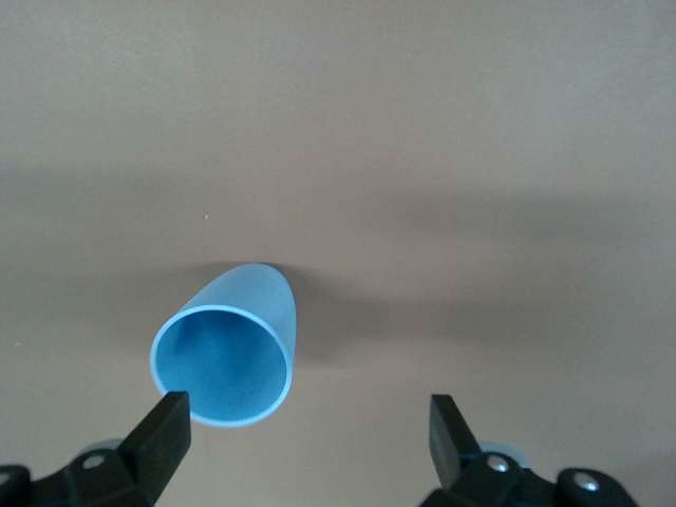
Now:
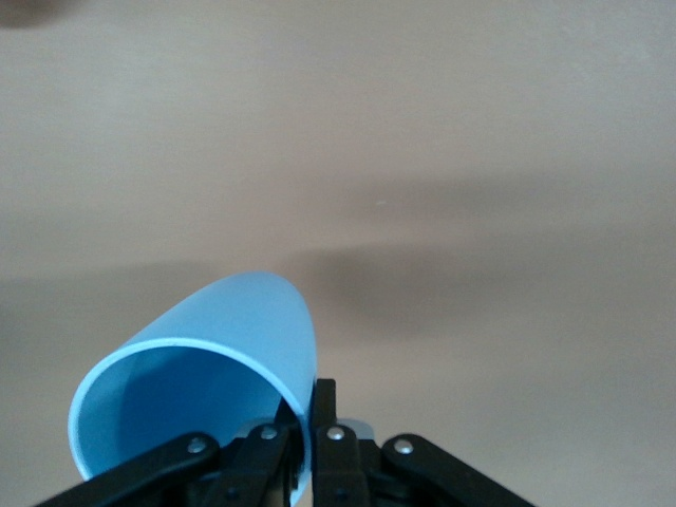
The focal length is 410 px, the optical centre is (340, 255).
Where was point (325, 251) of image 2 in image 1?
[154, 260]
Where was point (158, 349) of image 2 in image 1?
moved
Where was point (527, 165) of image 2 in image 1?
[369, 197]
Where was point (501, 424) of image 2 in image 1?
[342, 461]
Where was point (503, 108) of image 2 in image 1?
[342, 134]
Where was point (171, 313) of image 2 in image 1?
moved
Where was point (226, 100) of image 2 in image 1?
[49, 92]
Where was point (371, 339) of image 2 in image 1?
hidden
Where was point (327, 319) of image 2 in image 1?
[158, 329]
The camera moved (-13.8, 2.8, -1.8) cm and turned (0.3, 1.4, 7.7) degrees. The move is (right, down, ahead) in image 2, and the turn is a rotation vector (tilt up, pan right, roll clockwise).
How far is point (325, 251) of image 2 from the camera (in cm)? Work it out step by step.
Match in image 1: (154, 260)
Lens distortion: small
With the camera's turn undone = (154, 260) rotated by (-0.3, -1.4, -7.7) degrees = (144, 288)
Disparity in x = 144 - 325 = -181 px
Pixels from centre = 144 - 340 = -196 px
Depth = (focal length × move right - pixels from centre × move ahead) / disparity = (410 × (-13.8) - (-196) × (-1.8)) / (-181) = (-5658 - 352.8) / (-181) = -6010.8 / (-181) = 33.2 cm
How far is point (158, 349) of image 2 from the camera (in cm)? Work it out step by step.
Match in image 1: it moved, so can't triangulate
Depth by eye ≈ 17.2 cm
